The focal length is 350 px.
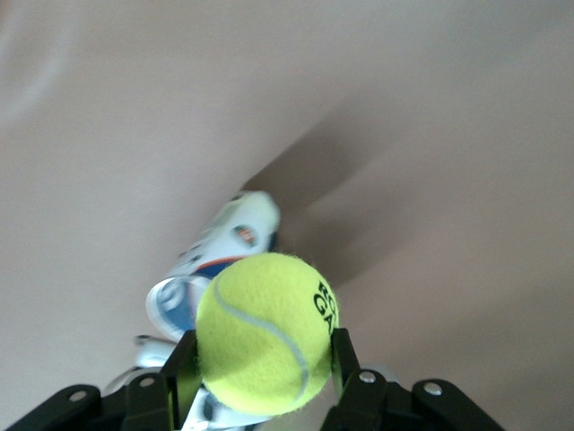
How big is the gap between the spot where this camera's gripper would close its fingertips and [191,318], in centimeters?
16.5

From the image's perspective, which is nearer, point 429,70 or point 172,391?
point 172,391

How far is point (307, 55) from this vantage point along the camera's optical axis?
1.258ft

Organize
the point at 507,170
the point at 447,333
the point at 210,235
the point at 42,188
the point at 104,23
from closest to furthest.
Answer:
the point at 210,235 → the point at 104,23 → the point at 507,170 → the point at 42,188 → the point at 447,333

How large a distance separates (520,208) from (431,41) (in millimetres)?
239

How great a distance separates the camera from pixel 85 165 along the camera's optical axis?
473 millimetres

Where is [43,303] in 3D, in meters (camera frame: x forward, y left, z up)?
(0.608, 0.435, -0.154)

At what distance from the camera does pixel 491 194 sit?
1.425 ft

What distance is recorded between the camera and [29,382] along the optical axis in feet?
2.398

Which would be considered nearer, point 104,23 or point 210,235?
point 210,235

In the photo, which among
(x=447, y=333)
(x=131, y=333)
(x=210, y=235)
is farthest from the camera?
(x=131, y=333)

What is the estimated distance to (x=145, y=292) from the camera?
567 mm

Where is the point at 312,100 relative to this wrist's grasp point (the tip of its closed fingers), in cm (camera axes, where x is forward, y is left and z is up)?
(24.1, -3.8, 19.6)

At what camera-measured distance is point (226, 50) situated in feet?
1.280

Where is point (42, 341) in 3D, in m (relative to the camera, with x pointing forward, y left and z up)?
(0.659, 0.473, -0.239)

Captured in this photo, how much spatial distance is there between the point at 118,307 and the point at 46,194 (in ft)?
0.714

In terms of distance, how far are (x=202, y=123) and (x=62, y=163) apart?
0.214 meters

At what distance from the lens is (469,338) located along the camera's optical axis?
54.6 cm

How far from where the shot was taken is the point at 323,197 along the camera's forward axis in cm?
46.1

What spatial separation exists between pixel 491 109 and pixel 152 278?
52.4cm

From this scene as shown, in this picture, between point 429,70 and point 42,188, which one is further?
point 42,188

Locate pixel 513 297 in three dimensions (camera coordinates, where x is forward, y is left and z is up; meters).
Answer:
(0.503, -0.328, -0.118)

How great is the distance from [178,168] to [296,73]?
0.197 m

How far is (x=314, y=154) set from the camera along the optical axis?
1.428 ft

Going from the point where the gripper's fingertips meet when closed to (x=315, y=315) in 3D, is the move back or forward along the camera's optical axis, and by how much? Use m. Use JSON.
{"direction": "back", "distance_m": 0.033}

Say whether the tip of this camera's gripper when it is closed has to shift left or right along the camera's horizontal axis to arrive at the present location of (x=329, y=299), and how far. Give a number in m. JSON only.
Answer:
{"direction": "right", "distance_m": 0.028}

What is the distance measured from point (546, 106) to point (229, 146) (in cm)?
36.8
